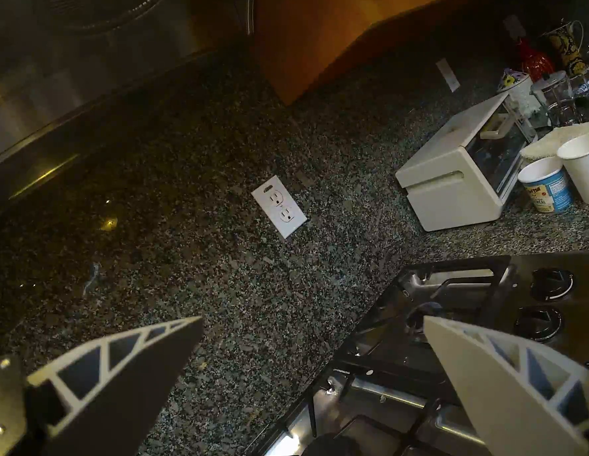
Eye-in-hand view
Which of these is closer to the viewer: pixel [407, 321] or pixel [448, 129]? Use a full sentence.
=> Comparing pixel [407, 321] and pixel [448, 129], the smaller distance from the camera belongs to pixel [407, 321].
Tell me how far into the scene pixel [259, 254] sits, measured from the camera. [mm] Use a full sentence.
=> Pixel [259, 254] sits 616 millimetres from the camera.
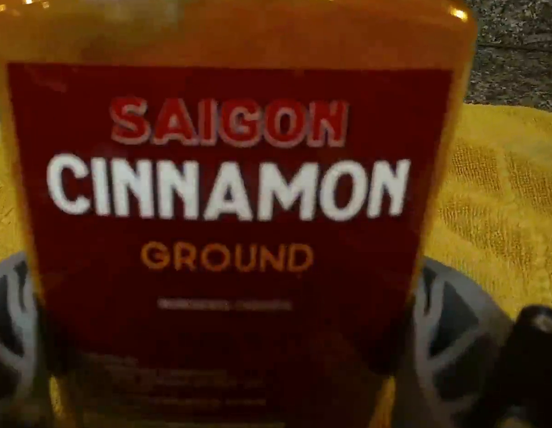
Tell me how far into the scene pixel [192, 66] sits, measured from the camera. [mm] Use a full sentence.
=> Pixel [192, 66] sits 58 millimetres from the camera.
